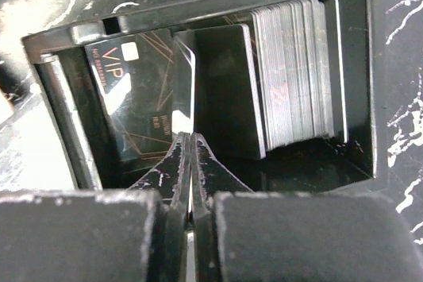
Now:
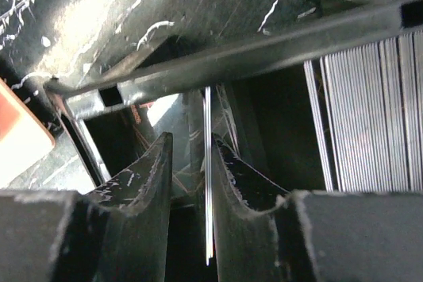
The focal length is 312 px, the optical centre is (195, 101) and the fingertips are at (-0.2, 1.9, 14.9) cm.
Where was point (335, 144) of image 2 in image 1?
[264, 94]
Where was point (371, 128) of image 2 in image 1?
[287, 81]
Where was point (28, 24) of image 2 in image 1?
out of view
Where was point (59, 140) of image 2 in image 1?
[20, 109]
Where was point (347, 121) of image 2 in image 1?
[271, 74]
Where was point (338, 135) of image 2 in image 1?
[266, 86]
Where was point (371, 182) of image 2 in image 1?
[289, 125]
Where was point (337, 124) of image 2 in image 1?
[265, 76]
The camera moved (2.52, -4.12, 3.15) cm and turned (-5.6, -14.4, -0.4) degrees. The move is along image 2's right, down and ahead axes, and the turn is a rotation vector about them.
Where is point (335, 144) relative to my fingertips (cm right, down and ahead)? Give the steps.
In image 1: (264, 94)
Lens distortion: small
Corrected for the turn = (264, 94) rotated by (5.6, 14.4, 0.4) degrees = (354, 62)
Disparity in y = 62 - 144 = -82 px
Pixels from centre = 62 - 101 = -39 px
Depth = (focal length × move down - pixels from centre × move ahead) / disparity = (312 × (-4.12) - (-39) × 3.15) / (-82) = (-1285.44 - (-122.85)) / (-82) = -1162.59 / (-82) = 14.2 cm
Right of the camera = (x - centre x) × depth / focal length = (335 - 195) × 14.2 / 312 = 6.4 cm
Down from the camera = (y - centre y) × depth / focal length = (144 - 101) × 14.2 / 312 = 2.0 cm
Offset = (right, down, depth) - fingertips = (6.4, 2.0, 14.2) - (-0.2, 1.9, 14.9) = (6.6, 0.1, -0.7) cm
If I closed now, would that point be between the fingertips? no
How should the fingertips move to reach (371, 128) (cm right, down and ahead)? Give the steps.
In image 1: (287, 81)
Lens distortion: small
Corrected for the turn = (287, 81) rotated by (5.6, 14.4, 0.4) degrees = (383, 47)
Disparity in y = 47 - 128 = -81 px
Pixels from centre = 47 - 101 = -54 px
Depth = (focal length × move down - pixels from centre × move ahead) / disparity = (312 × (-4.12) - (-54) × 3.15) / (-81) = (-1285.44 - (-170.1)) / (-81) = -1115.34 / (-81) = 13.8 cm
Right of the camera = (x - centre x) × depth / focal length = (371 - 195) × 13.8 / 312 = 7.8 cm
Down from the camera = (y - centre y) × depth / focal length = (128 - 101) × 13.8 / 312 = 1.2 cm
Offset = (right, down, depth) - fingertips = (7.8, 1.2, 13.8) - (-0.2, 1.9, 14.9) = (8.0, -0.7, -1.1) cm
If I closed now, would that point be between the fingertips? no
